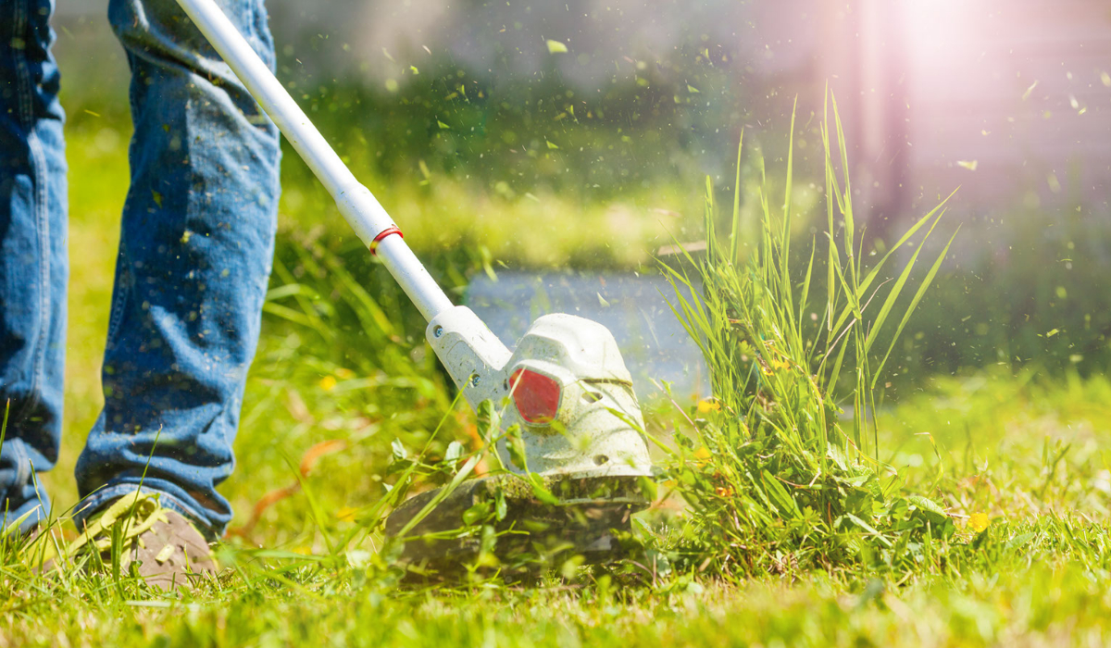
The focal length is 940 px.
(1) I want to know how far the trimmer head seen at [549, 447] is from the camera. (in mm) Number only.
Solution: 869
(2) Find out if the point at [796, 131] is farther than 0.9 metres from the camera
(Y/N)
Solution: Y
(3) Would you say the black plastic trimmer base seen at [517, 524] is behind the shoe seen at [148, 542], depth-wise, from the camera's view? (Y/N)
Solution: N
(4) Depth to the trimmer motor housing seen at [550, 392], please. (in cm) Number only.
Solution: 87
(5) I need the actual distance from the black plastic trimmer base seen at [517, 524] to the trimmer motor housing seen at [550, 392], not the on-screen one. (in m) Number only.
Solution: 0.12
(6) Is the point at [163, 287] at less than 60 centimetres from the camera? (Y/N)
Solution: N
